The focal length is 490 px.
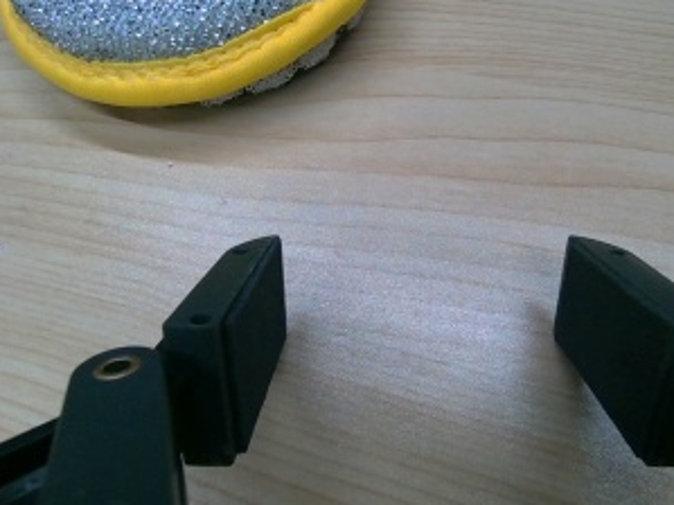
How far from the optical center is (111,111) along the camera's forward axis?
148 millimetres

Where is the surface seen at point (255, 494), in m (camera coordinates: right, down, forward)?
(-0.016, 0.047, 0.097)

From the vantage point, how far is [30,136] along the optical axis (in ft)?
0.48

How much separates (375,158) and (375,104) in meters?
0.02

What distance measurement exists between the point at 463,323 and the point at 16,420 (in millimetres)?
97

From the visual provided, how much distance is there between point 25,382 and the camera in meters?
0.11

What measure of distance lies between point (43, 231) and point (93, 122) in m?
0.04

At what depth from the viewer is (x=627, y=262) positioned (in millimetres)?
78

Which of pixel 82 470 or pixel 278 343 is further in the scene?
pixel 278 343

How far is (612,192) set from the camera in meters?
0.12

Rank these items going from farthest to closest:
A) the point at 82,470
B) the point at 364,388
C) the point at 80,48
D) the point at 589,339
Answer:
the point at 80,48 > the point at 364,388 > the point at 589,339 > the point at 82,470

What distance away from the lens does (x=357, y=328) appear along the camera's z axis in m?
0.11

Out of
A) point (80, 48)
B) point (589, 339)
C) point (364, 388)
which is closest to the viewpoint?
point (589, 339)

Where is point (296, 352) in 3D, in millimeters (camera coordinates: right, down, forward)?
(-9, 22, 109)

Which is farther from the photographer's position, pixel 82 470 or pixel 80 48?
pixel 80 48

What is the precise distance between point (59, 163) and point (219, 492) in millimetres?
99

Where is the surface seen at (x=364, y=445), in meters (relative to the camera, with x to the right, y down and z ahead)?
(0.006, 0.039, 0.099)

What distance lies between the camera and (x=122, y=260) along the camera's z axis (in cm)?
12.4

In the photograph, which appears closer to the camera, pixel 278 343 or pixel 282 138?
pixel 278 343

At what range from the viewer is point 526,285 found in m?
0.11

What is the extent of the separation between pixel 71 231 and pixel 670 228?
0.15 metres

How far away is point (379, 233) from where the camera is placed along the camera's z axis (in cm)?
12.1

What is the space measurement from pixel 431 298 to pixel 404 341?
0.01 m
